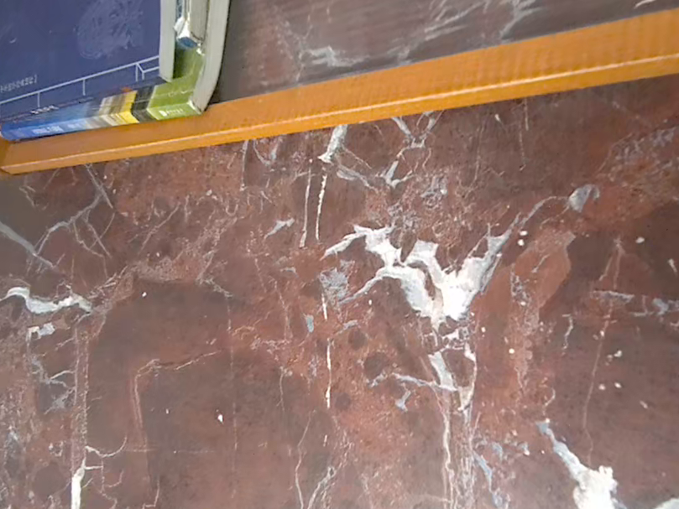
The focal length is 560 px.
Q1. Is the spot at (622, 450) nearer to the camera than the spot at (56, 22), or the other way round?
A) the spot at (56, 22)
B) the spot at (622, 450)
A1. B) the spot at (622, 450)

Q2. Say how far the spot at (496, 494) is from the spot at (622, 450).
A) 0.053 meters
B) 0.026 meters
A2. A) 0.053 meters

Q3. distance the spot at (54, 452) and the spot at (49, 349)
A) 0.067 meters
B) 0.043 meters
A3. A) 0.067 meters

